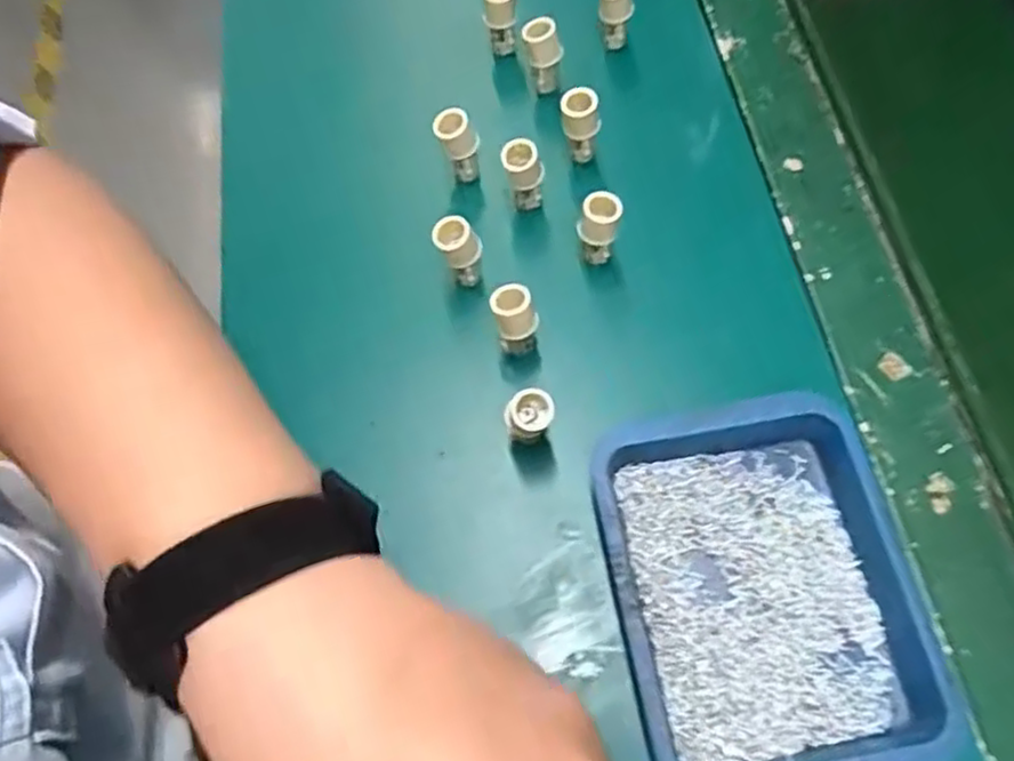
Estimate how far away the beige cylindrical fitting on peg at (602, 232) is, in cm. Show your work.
Edges: (608, 191), (587, 263)
Actual size ≈ 3.9 cm
Size in pixels = sqrt((608 - 587)^2 + (263 - 191)^2) = 75 px
Focal length ≈ 760 px
Depth = focal length * actual size / size in pixels = 760 * 3.9 / 75 = 39.5 cm
